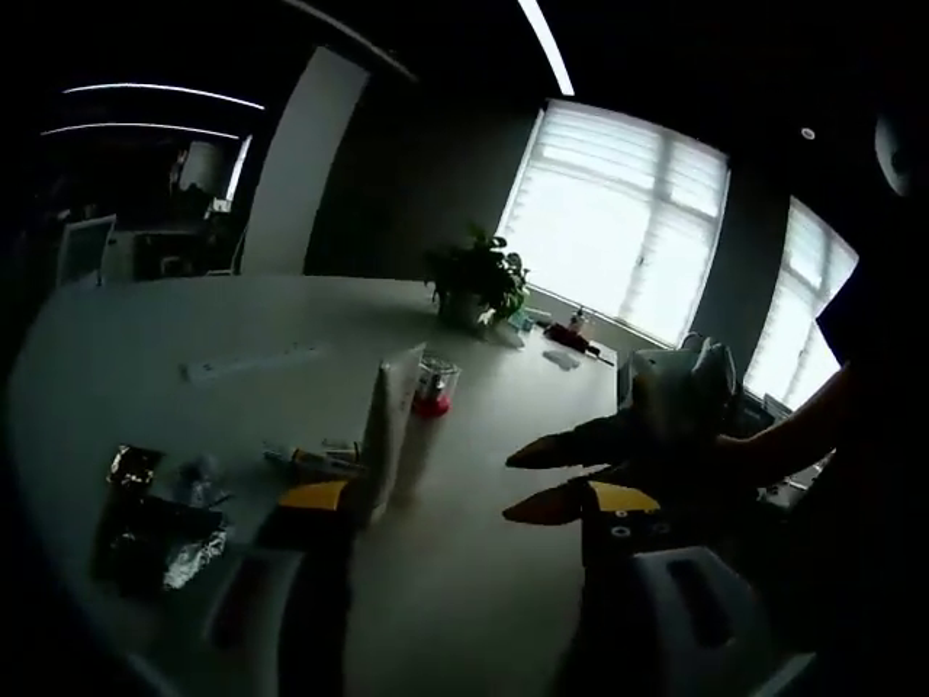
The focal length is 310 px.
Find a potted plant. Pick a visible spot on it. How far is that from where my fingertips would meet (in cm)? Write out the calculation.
Where the fingertips would meet: at (463, 466), depth: about 12.4 cm
Potted plant: at (475, 276), depth: about 98.0 cm
Ahead = object depth - fingertip depth = 98.0 - 12.4 = 85.6 cm
Right of the fingertips: about 2.0 cm
Down from the fingertips: about -28.5 cm
Straight-line distance = sqrt(ahead^2 + right^2 + down^2) = sqrt(85.6^2 + 2.0^2 + (-28.5)^2) = 90.2 cm
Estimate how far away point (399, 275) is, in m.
2.887
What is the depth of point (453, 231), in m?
2.594
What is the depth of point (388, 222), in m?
2.843
